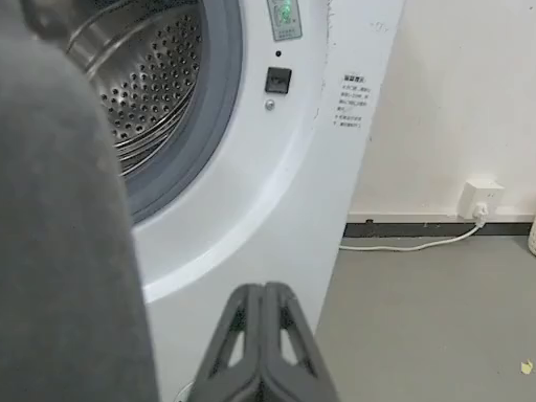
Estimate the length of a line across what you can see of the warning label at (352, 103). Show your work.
True size ≈ 4.6 cm
Edges: (348, 127), (358, 74)
Size in the image = √((358 − 348)² + (127 − 74)²) = 54 px
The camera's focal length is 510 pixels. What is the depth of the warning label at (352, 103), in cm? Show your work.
Distance from the camera = focal length × true size ÷ size in the image = 510 × 4.6 ÷ 54 = 43.4 cm
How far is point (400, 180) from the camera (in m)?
1.21
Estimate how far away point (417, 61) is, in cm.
104.9
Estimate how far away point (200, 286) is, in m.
0.53
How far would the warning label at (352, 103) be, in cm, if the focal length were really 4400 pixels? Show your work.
Distance from the camera = focal length × true size ÷ size in the image = 4400 × 4.6 ÷ 54 = 374.8 cm
